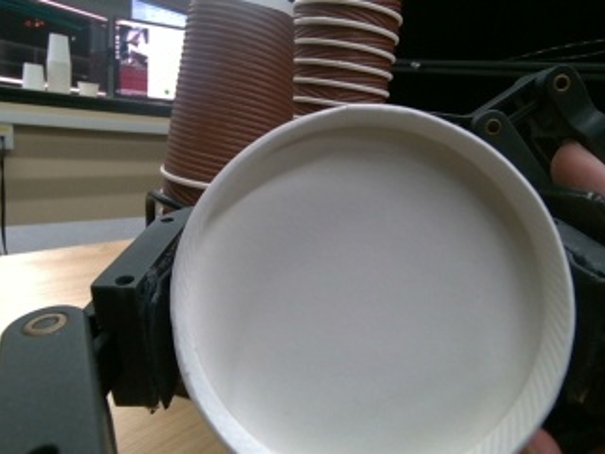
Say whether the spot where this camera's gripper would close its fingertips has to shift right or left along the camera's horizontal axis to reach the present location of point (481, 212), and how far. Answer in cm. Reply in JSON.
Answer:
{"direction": "right", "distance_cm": 2.8}

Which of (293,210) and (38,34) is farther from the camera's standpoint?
(38,34)

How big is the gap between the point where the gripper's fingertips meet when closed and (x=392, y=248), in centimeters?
2.2

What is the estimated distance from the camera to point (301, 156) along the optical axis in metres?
0.092

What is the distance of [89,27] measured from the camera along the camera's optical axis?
1.783 metres

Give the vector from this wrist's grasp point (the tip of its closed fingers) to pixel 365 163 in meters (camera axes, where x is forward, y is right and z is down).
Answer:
(-0.017, 0.003, -0.017)

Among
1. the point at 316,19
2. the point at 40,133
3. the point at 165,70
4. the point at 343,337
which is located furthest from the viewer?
the point at 165,70

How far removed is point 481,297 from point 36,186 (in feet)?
5.436

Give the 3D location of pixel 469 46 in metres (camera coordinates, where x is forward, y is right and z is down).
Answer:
(1.129, 0.467, -0.503)

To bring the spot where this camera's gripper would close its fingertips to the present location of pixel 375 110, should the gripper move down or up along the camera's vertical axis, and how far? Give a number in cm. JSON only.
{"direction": "up", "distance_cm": 2.7}

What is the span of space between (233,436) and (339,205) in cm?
5.1

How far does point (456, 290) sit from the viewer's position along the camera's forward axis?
88 millimetres

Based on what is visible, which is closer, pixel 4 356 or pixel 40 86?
pixel 4 356

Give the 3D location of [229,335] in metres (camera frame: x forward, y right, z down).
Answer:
(0.086, -0.015, 0.023)

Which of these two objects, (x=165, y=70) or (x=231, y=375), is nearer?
(x=231, y=375)

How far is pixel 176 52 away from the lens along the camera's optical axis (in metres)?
2.036

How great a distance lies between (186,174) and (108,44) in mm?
1955

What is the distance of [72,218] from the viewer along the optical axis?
1.542 metres

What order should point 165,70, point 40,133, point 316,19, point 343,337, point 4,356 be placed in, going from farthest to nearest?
point 165,70 → point 40,133 → point 316,19 → point 343,337 → point 4,356

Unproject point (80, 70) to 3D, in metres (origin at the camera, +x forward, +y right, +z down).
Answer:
(1.801, -0.970, -0.682)

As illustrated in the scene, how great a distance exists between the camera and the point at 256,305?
8.9 cm

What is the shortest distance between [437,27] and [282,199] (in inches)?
50.77

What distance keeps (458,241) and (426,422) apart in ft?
0.125

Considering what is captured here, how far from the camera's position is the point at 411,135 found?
0.091 metres

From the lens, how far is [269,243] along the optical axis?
91 millimetres

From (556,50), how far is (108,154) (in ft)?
4.886

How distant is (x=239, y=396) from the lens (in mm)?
82
